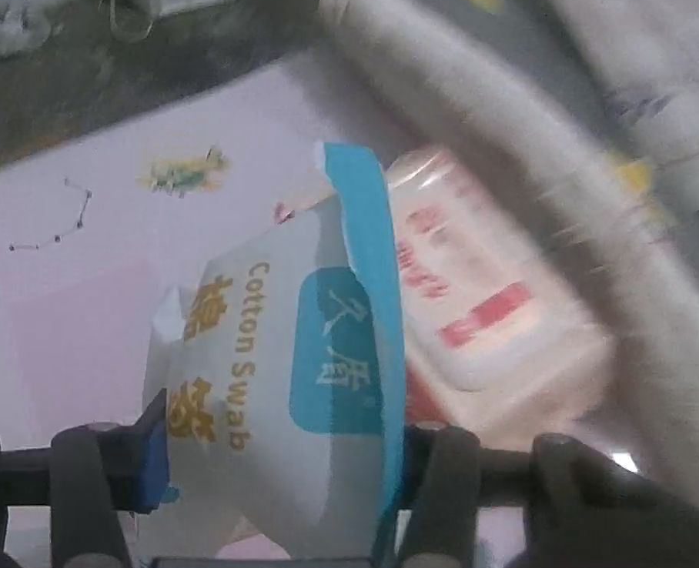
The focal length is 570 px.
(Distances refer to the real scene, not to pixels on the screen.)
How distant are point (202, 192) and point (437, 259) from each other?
0.168m

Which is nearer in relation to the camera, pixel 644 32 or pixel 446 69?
pixel 446 69

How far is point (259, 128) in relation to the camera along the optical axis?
0.404 meters

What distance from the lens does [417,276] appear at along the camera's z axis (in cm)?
28.5

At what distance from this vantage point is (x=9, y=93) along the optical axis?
1.128 meters

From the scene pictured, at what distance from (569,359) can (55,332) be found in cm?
27.9

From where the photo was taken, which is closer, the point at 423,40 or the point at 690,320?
the point at 690,320

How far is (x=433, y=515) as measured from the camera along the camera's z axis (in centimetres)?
7.5

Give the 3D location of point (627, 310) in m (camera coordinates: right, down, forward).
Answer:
(0.153, 0.015, 0.288)

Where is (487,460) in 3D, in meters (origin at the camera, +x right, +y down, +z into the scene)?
(0.025, 0.031, 0.097)

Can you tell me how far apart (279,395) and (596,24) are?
45.7 centimetres

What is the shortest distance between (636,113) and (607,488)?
1.244ft

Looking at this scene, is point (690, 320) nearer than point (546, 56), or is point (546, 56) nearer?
point (690, 320)

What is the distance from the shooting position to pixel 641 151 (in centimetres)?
34.0

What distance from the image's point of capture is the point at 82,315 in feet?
1.000

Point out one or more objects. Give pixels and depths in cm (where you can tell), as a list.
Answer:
- wet wipes pack (480, 297): 28.1 cm
- cotton swab packet (297, 349)
- rolled towel (526, 172): 32.5 cm

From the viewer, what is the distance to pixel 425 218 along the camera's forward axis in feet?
0.998

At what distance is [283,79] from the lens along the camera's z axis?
43.9 centimetres
